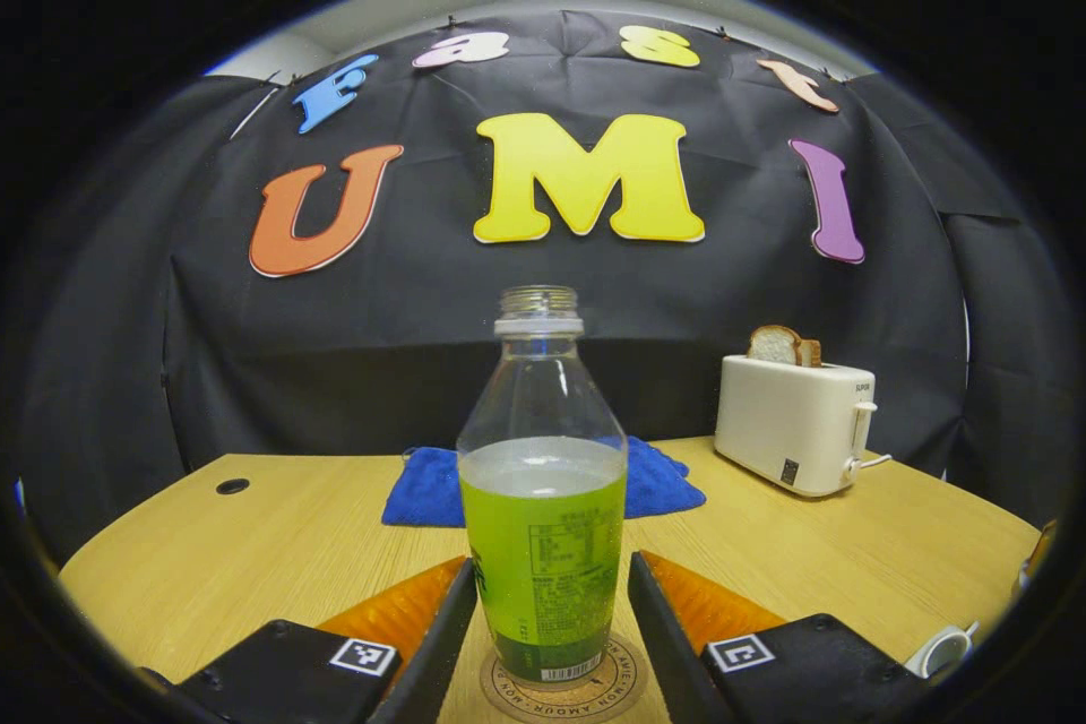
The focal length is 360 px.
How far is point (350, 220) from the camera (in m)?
0.396
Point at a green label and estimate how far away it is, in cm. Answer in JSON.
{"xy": [541, 539], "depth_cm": 9.7}
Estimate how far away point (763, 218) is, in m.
0.417
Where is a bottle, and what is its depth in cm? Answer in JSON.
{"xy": [541, 442], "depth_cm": 10.0}
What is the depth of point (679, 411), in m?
0.498
